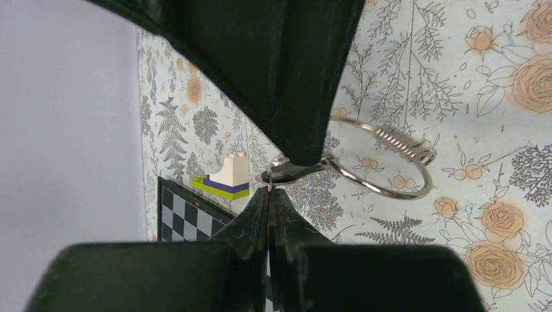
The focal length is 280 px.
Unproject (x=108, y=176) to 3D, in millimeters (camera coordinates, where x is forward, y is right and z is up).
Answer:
(571, -347, -36)

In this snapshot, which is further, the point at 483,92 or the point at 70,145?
the point at 70,145

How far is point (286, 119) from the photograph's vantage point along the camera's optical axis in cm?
10.7

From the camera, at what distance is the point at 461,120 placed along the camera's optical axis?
0.756ft

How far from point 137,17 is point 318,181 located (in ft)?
0.892

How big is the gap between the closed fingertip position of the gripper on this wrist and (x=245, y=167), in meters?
0.240

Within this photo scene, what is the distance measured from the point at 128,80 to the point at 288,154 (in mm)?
571

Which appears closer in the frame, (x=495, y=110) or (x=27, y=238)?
(x=495, y=110)

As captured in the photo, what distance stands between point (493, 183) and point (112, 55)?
0.627 meters

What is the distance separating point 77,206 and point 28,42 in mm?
294

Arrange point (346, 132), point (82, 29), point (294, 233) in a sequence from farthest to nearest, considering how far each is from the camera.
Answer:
point (82, 29)
point (346, 132)
point (294, 233)

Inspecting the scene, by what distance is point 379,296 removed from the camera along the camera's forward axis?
29 millimetres

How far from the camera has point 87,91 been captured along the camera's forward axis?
0.517 m

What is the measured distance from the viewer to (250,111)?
10.2 cm

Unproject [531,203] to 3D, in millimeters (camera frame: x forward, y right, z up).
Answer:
(211, 193, -34)

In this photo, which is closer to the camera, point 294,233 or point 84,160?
point 294,233

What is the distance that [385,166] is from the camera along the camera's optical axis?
275 millimetres

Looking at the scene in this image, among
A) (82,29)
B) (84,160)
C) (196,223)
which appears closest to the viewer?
(196,223)

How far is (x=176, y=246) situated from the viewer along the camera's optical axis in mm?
33

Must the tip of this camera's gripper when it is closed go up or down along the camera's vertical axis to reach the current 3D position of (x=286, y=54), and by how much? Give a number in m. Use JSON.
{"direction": "up", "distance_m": 0.053}

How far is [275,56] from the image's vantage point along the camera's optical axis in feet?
0.301

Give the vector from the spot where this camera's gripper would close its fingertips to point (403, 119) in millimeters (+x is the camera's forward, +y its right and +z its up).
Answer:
(109, 120, 56)

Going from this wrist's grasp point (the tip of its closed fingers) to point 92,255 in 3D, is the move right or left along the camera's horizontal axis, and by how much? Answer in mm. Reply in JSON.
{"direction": "left", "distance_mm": 19}

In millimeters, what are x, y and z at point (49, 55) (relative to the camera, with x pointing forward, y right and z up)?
(465, -383, 174)

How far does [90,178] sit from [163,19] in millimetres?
582

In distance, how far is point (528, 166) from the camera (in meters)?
0.209

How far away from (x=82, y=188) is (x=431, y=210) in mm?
592
